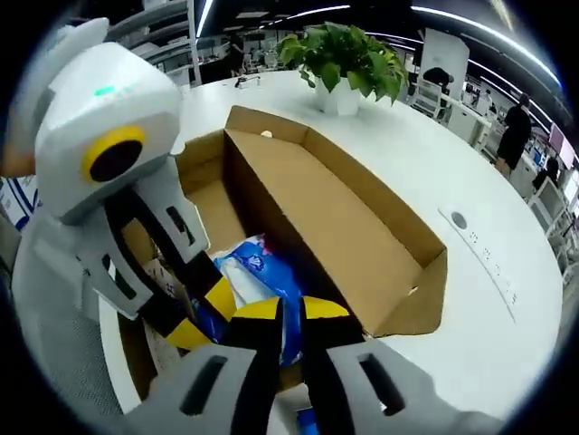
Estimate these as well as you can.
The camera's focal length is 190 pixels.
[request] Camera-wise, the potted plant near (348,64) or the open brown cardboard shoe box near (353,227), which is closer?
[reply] The open brown cardboard shoe box
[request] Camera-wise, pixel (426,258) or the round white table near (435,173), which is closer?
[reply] Pixel (426,258)
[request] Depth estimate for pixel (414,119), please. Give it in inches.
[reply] About 22.5 in
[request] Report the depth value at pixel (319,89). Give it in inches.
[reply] About 18.7 in
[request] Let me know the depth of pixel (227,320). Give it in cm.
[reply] About 11.0 cm
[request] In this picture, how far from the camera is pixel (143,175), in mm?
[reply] About 79 mm
